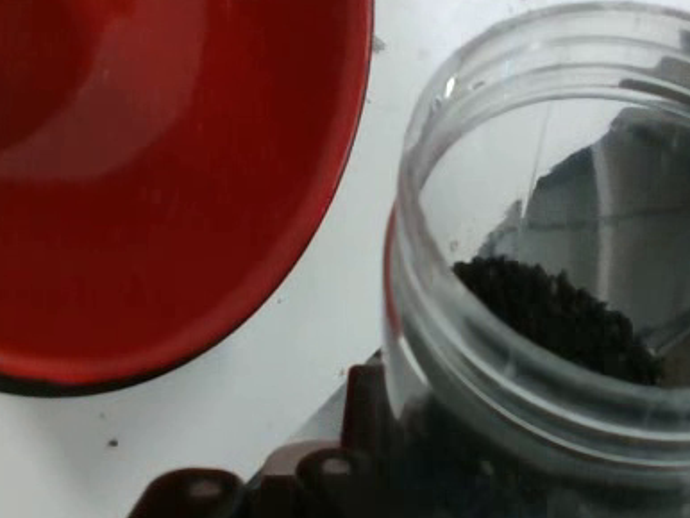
<question>Given point (x=317, y=308) and the bowl at (x=72, y=111), return the one closer to the camera.
a: point (x=317, y=308)
b: the bowl at (x=72, y=111)</question>
<answer>b</answer>
<question>i need the depth for point (x=193, y=452)
a: 33.5 cm
b: 120.3 cm
c: 17.6 cm
d: 63.5 cm</question>
<answer>a</answer>
<question>Relative to the camera, is point (x=124, y=424) nearer than point (x=156, y=258)?
a: No
b: Yes</question>
<answer>a</answer>
<question>As seen in the photo, which lies farther from the camera: point (x=33, y=434) or point (x=134, y=325)?
a: point (x=134, y=325)
b: point (x=33, y=434)</question>
<answer>b</answer>
